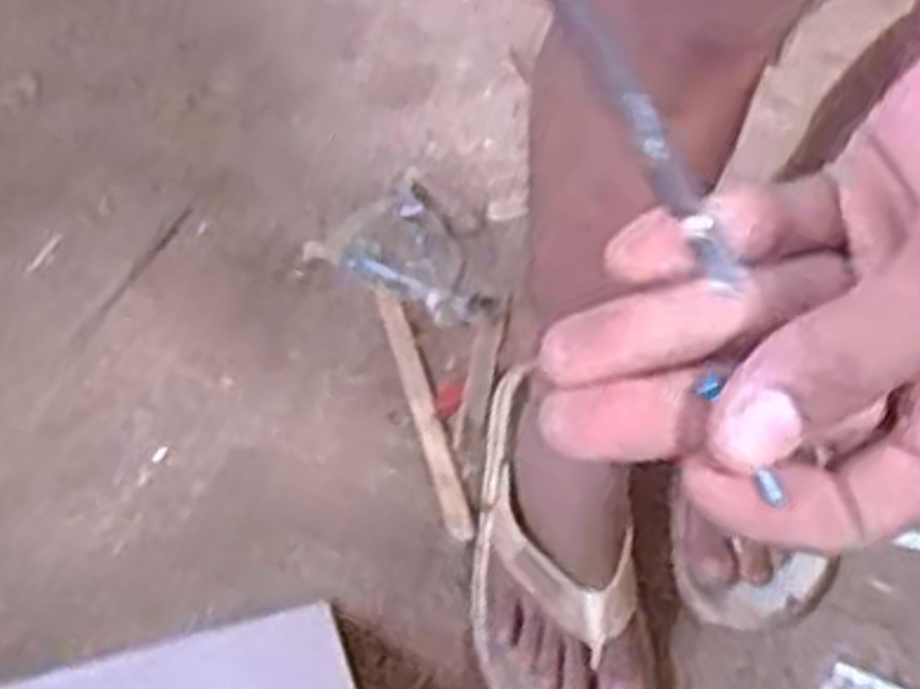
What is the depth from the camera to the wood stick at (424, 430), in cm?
99.7
